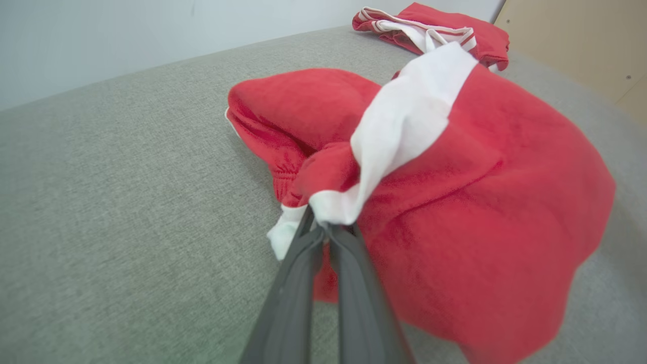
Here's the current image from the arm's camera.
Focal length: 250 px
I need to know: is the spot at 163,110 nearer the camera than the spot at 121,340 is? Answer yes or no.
No.
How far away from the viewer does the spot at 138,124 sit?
Roughly 173 mm.
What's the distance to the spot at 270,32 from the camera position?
Roughly 465 mm.
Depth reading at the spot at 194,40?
Roughly 385 mm.
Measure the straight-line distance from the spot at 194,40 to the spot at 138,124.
Roughly 287 mm.
